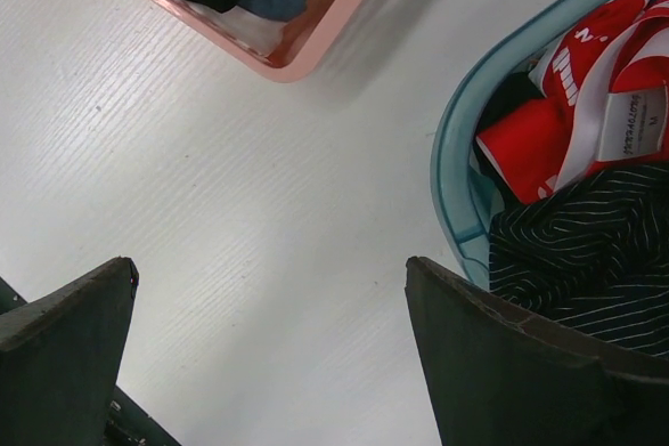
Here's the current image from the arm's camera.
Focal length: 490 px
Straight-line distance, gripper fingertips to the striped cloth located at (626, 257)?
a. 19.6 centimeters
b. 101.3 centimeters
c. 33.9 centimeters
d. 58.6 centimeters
a
